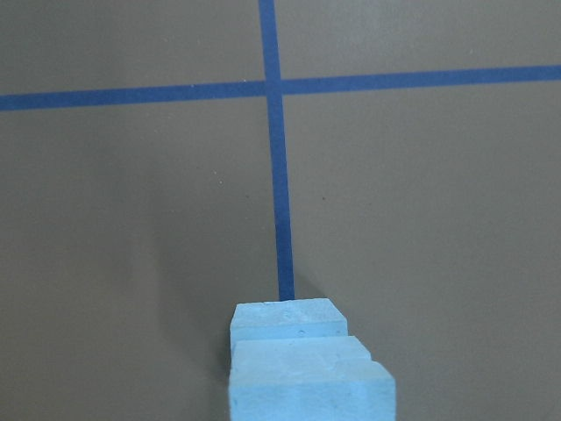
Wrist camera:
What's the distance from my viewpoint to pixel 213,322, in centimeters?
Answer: about 25.7 cm
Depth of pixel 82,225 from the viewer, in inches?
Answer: about 10.0 in
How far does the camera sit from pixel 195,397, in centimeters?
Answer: about 25.6 cm
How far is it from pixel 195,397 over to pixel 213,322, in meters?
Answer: about 0.049 m
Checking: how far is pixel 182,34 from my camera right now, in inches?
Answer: about 10.1 in
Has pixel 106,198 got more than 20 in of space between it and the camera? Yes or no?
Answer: no
